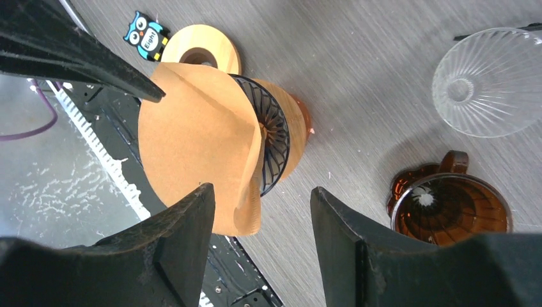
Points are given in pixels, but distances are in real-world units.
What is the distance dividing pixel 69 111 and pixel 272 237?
41.1cm

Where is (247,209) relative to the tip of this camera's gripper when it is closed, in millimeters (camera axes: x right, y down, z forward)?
(-9, 14, 20)

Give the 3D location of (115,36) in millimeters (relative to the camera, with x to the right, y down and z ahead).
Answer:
(-241, -191, 433)

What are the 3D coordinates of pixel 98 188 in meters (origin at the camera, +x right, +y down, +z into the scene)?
(-0.299, 0.056, 0.487)

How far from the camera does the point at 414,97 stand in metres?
0.335

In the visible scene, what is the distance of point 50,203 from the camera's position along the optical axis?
0.525m

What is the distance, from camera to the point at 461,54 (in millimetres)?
288

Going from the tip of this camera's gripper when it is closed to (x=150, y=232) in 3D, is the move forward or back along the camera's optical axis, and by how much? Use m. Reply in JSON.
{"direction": "back", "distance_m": 0.067}

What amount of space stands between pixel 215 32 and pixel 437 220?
0.366 metres

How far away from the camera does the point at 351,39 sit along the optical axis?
34.3 centimetres

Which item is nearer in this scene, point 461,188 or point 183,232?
point 183,232

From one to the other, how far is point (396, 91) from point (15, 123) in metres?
0.660

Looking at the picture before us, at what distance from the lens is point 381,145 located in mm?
354

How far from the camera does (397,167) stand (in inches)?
13.90

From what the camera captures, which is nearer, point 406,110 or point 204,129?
point 204,129

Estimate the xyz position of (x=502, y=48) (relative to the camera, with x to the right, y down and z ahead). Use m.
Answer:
(0.229, -0.105, 0.267)

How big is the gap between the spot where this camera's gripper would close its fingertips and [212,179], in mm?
41

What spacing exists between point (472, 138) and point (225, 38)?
32.7 centimetres

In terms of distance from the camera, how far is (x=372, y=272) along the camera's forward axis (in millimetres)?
63

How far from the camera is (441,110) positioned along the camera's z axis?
0.269 m

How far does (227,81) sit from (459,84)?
0.298 meters

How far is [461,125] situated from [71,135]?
579 millimetres

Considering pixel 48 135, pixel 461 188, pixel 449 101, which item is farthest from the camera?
pixel 48 135

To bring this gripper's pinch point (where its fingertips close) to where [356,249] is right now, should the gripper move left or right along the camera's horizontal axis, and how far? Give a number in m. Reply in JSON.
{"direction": "right", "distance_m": 0.027}

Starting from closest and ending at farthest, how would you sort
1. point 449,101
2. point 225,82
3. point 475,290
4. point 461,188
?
point 475,290 → point 225,82 → point 461,188 → point 449,101

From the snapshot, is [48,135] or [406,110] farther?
[48,135]

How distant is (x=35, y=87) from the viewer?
0.484 meters
